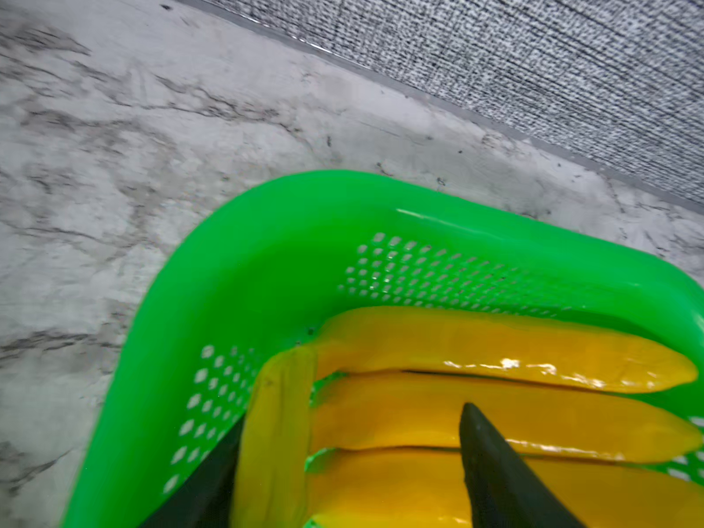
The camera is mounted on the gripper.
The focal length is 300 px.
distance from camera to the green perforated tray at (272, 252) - 10.8 centimeters.
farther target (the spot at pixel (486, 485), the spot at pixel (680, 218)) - The spot at pixel (680, 218).
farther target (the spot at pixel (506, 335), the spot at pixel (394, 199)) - The spot at pixel (506, 335).
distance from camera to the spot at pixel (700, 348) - 14.1 centimeters.
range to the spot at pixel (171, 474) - 9.7 centimeters.
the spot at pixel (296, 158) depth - 22.4 centimeters.
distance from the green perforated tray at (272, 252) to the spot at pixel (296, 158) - 13.7 centimeters.
